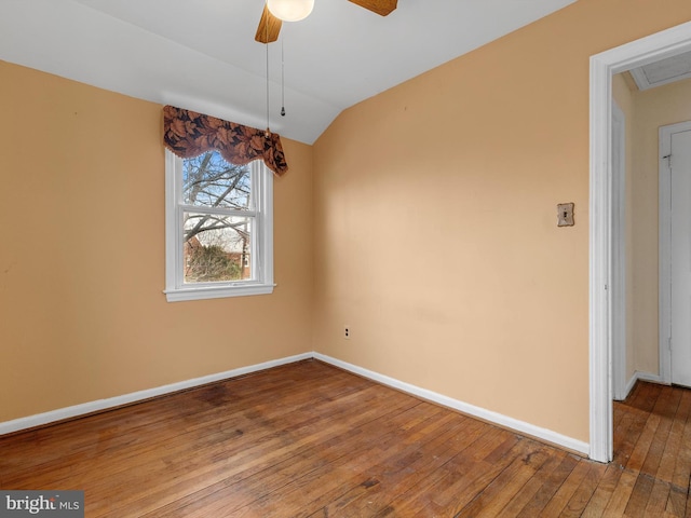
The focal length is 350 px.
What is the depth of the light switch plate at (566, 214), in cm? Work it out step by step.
Edge pixels: (565, 202), (565, 227)
Physical size: about 14.6 cm
Size in the image = 227 - 202 = 25 px
Distance = focal length * physical size / size in the image = 350 * 14.6 / 25 = 204.4 cm
